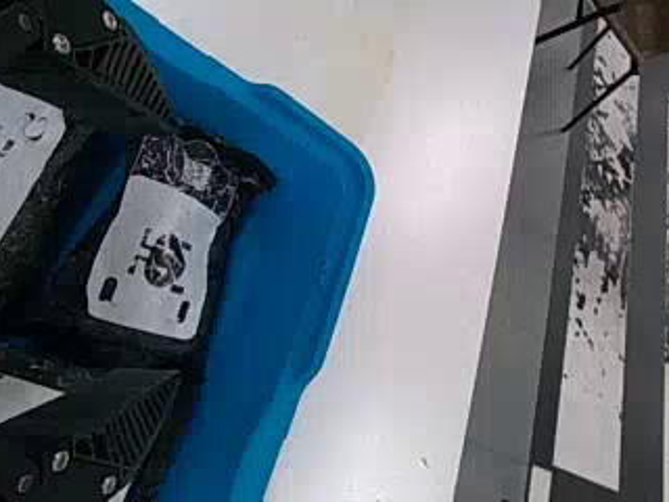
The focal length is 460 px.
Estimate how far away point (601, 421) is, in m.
1.689
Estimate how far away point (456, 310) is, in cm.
36.6
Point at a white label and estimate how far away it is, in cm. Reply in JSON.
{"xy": [147, 281], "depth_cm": 20.3}
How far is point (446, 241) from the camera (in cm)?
37.5
